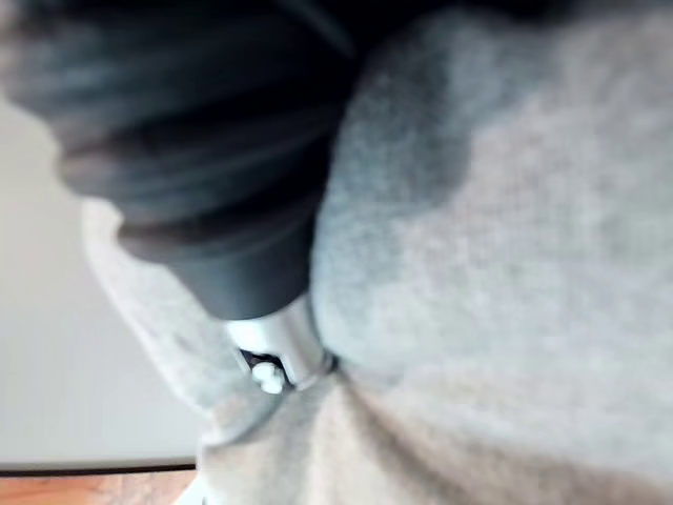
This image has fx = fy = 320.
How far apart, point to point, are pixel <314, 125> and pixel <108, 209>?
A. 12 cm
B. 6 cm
B
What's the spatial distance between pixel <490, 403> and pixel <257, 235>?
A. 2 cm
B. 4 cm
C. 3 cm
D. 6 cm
D
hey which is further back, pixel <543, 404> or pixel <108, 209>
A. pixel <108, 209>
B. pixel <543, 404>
A
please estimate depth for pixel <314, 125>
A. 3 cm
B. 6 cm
B
